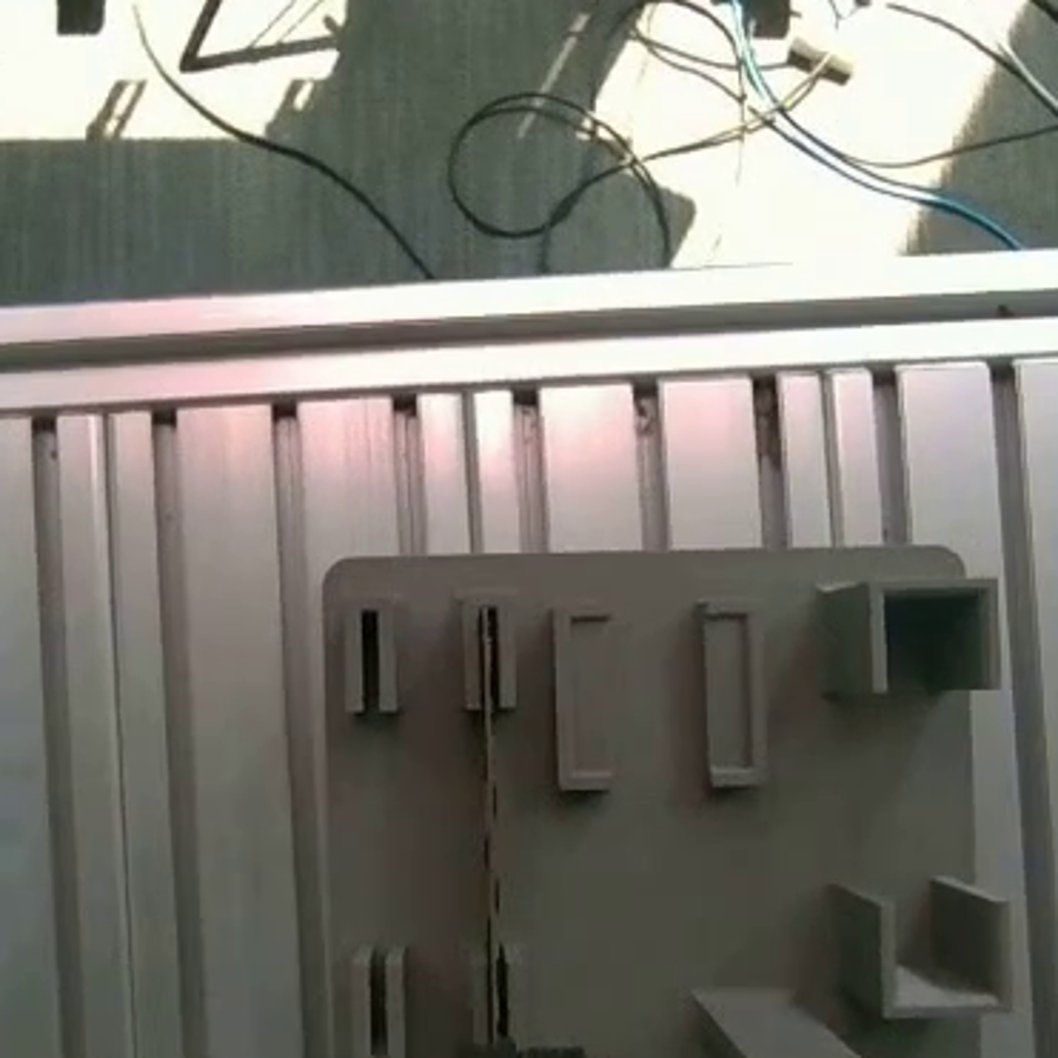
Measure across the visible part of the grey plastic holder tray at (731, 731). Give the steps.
Real span ≈ 20.6 cm
Edges: (326, 875), (970, 863)
Apparent span = √((970 − 326)² + (875 − 863)²) = 644 px
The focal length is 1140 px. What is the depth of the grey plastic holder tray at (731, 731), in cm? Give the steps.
Distance from the camera = focal length × real span / apparent span = 1140 × 20.6 / 644 = 36.5 cm
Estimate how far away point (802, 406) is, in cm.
37.2
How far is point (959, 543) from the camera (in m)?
0.370
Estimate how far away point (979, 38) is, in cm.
123.2
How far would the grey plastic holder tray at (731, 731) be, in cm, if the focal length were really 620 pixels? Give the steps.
Distance from the camera = focal length × real span / apparent span = 620 × 20.6 / 644 = 19.8 cm
